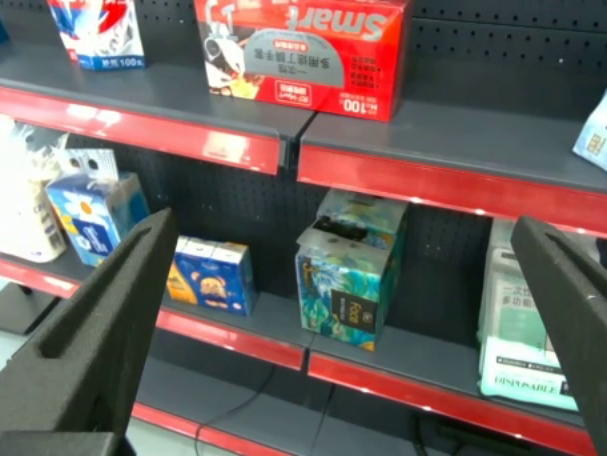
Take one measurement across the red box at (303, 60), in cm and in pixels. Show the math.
Actual size ≈ 23.1 cm
Opposite edges: (205, 60), (402, 60)
Size in pixels = 402 - 205 = 197 px
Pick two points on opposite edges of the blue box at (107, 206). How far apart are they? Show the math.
Actual size ≈ 14.8 cm
Opposite edges: (64, 228), (140, 190)
Size in pixels = √((140 - 64)² + (228 - 190)²) = 85 px
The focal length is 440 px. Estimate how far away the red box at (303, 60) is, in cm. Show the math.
Distance from the camera = focal length × actual size / size in pixels = 440 × 23.1 / 197 = 51.6 cm
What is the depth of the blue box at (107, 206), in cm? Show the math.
Distance from the camera = focal length × actual size / size in pixels = 440 × 14.8 / 85 = 76.6 cm
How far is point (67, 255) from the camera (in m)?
0.853
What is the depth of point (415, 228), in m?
0.844
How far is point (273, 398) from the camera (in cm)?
100.1
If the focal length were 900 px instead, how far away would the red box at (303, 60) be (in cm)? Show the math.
Distance from the camera = focal length × actual size / size in pixels = 900 × 23.1 / 197 = 105.5 cm
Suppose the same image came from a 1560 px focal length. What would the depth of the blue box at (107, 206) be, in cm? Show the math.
Distance from the camera = focal length × actual size / size in pixels = 1560 × 14.8 / 85 = 271.6 cm
